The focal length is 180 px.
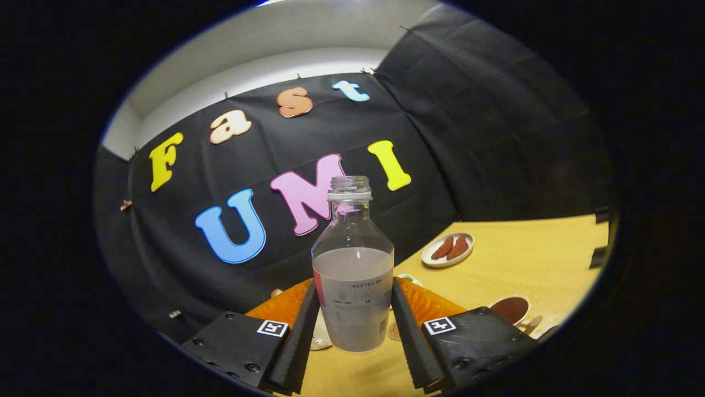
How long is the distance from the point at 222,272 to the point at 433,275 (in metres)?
0.80

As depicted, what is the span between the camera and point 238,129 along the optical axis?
2.256ft

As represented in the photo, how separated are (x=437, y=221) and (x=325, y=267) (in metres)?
0.96

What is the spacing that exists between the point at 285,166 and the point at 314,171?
0.13 m

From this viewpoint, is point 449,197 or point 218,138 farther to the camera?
point 449,197

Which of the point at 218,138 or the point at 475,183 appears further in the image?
the point at 475,183

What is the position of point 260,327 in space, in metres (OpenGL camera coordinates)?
(-0.048, -0.068, -0.058)

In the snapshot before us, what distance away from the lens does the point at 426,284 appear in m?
0.47

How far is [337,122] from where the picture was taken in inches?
34.21

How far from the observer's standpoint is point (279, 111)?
777 millimetres

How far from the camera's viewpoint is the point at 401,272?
61.2 cm

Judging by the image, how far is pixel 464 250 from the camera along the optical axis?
0.52m

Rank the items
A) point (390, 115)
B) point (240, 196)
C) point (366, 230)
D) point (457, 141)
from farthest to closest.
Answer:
point (390, 115)
point (457, 141)
point (240, 196)
point (366, 230)

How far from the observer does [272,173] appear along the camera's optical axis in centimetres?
70.3

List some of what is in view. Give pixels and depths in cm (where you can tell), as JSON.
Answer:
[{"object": "orange ribbed mat", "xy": [277, 307], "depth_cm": 8.8}, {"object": "light wooden table", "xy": [529, 259]}]

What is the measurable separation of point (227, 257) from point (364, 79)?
154.7cm

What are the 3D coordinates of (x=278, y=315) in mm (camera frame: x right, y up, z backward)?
(-47, -74, -80)

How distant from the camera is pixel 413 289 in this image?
11.6 centimetres
